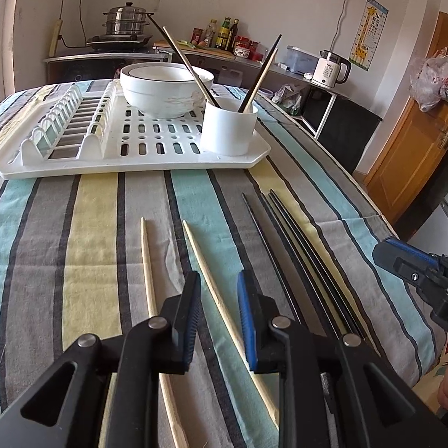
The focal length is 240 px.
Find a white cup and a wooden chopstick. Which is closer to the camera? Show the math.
White cup: at (226, 129), depth ≈ 26.6 cm
Wooden chopstick: at (232, 330), depth ≈ 15.0 cm
Comparison: 15.0 < 26.6
Closer to the camera: wooden chopstick
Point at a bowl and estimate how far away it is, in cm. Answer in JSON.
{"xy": [164, 91], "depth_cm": 28.5}
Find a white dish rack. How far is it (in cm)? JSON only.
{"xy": [111, 130], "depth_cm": 29.3}
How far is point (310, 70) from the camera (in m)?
1.243
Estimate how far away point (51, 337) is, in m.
0.113
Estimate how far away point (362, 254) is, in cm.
23.8
